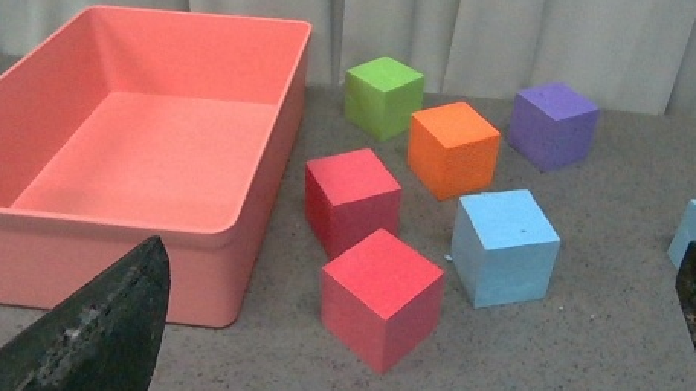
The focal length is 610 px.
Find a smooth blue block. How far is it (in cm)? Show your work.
Location: (504, 239)
Opposite edges: (498, 192), (513, 301)
Apparent size = √((513 - 498)² + (301 - 192)²) = 110 px
True size ≈ 8.2 cm
Distance = focal length · true size / apparent size = 610 · 8.2 / 110 = 45.5 cm
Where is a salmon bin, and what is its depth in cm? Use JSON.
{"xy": [144, 124], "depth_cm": 63.8}
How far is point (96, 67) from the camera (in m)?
0.655
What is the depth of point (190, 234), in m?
0.360
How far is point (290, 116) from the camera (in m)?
0.561
